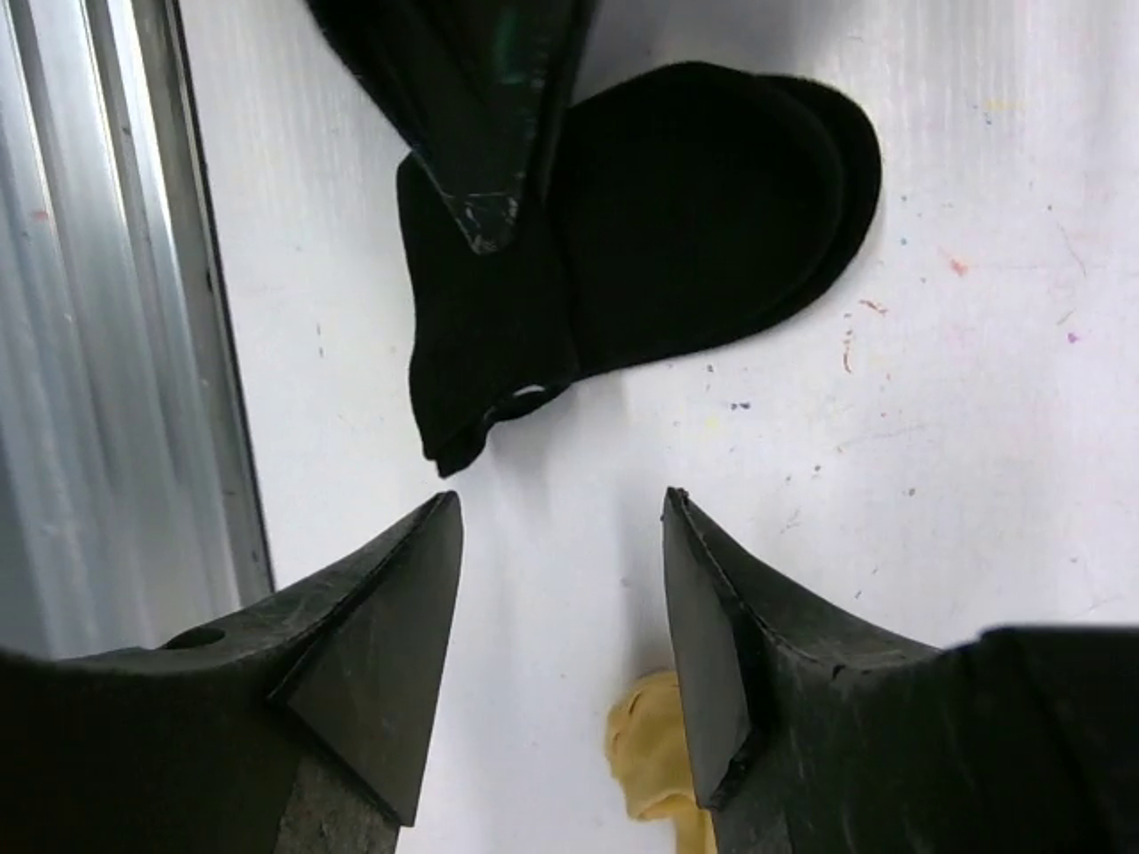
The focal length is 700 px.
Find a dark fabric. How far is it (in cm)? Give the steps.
Location: (714, 196)
Endpoints: (416, 322), (864, 116)
Apparent size = sqrt((864 - 416)**2 + (322 - 116)**2) = 493 px
Physical size ~ 15.2 cm
Depth = focal length * physical size / apparent size = 700 * 15.2 / 493 = 21.6 cm
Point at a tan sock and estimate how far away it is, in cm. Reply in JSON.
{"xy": [646, 748], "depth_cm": 24.8}
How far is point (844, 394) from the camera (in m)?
0.229
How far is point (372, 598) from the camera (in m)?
0.091
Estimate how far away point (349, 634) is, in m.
0.082
